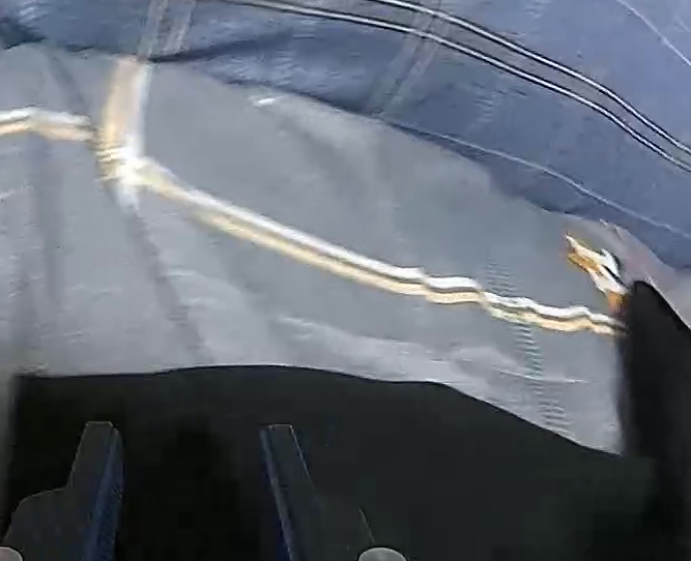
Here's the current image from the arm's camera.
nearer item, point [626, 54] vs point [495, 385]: point [495, 385]
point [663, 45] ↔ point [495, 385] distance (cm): 35.9
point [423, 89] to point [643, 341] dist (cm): 23.3
